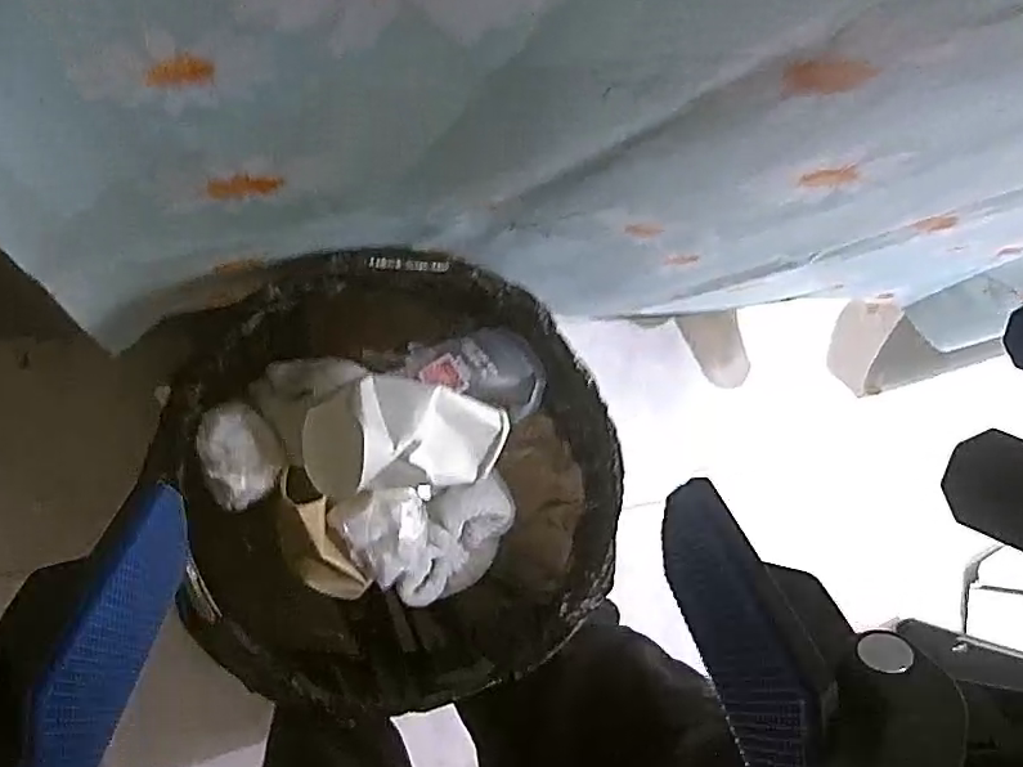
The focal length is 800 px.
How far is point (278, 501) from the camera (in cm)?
42.7
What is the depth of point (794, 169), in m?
0.228
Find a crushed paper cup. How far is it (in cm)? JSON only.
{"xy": [386, 430], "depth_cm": 37.5}
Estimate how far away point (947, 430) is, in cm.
124.3
